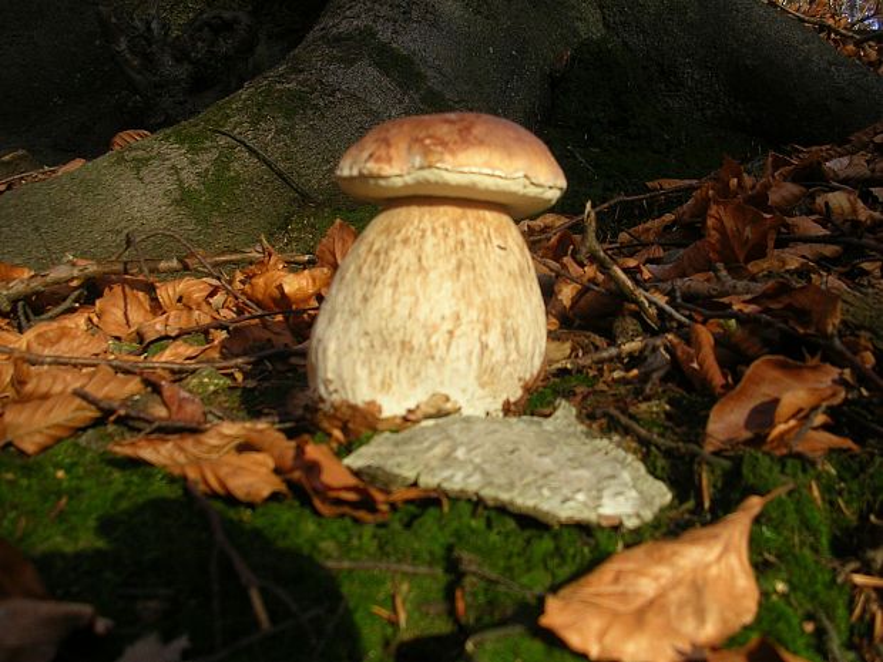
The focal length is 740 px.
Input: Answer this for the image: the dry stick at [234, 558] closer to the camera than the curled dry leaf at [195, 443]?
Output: Yes
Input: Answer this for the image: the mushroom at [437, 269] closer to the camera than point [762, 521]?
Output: No
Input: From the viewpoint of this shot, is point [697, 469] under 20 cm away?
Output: No
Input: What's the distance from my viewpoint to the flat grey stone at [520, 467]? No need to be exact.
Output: 28 cm
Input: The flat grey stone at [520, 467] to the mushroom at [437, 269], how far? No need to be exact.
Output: 9 cm
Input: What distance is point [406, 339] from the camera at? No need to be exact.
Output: 30 cm
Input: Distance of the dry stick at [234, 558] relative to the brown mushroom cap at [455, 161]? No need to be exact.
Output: 16 cm
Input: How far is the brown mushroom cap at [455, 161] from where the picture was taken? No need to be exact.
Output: 28 cm
